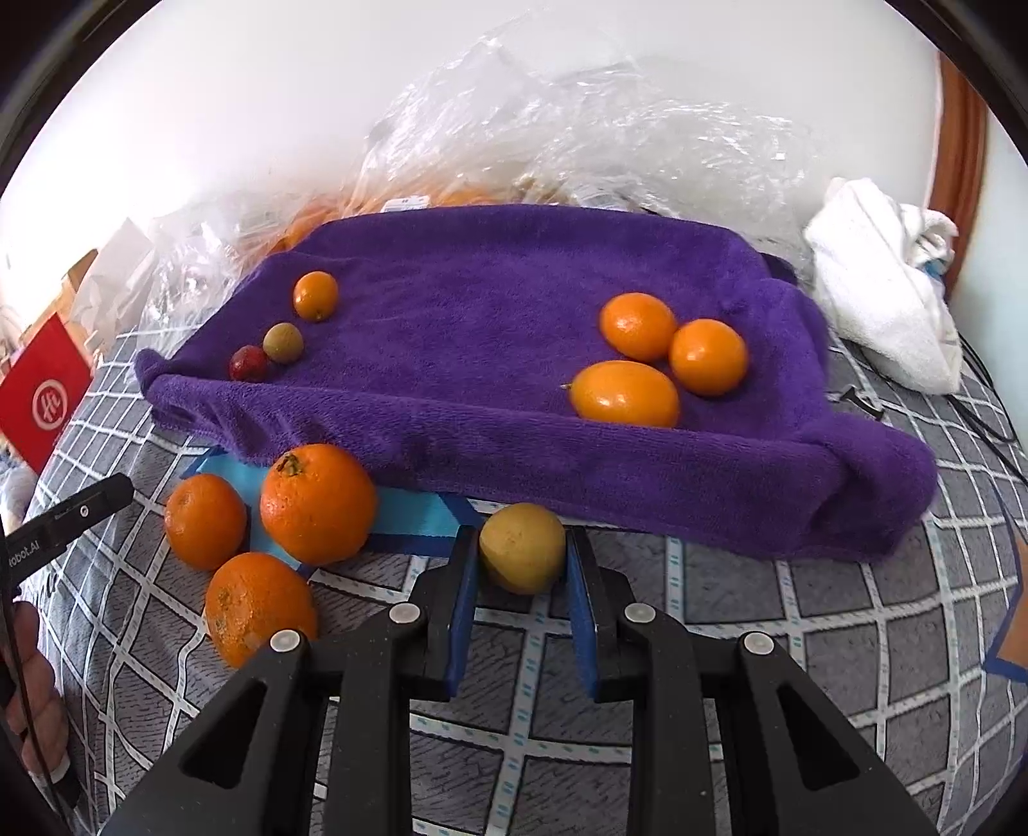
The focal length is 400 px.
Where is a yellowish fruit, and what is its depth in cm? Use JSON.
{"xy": [522, 547], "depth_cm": 10.5}
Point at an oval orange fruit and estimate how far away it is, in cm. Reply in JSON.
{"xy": [625, 394], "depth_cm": 13.1}
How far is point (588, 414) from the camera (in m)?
0.139
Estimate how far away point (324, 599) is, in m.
0.118
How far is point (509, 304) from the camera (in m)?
0.217
